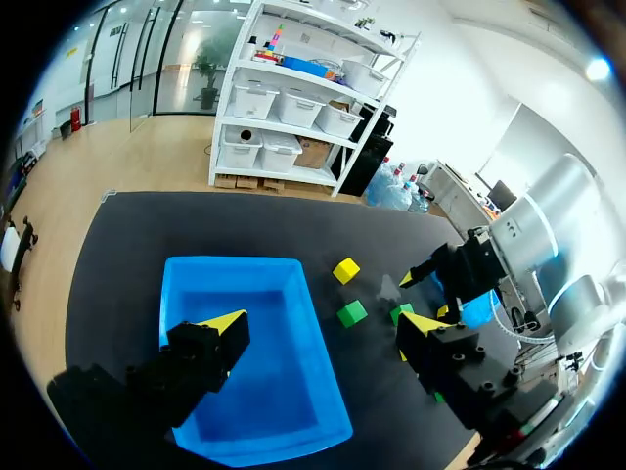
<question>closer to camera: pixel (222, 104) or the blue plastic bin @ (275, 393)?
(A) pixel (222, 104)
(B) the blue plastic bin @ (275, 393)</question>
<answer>(B) the blue plastic bin @ (275, 393)</answer>
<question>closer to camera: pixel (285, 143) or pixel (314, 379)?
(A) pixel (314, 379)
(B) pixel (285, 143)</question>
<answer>(A) pixel (314, 379)</answer>
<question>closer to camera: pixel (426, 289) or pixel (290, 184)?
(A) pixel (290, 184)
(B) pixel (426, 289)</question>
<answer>(B) pixel (426, 289)</answer>
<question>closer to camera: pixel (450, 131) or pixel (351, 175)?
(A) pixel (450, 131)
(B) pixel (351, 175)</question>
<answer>(B) pixel (351, 175)</answer>
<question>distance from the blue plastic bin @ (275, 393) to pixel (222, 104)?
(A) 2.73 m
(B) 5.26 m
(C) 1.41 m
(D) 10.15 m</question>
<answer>(C) 1.41 m</answer>
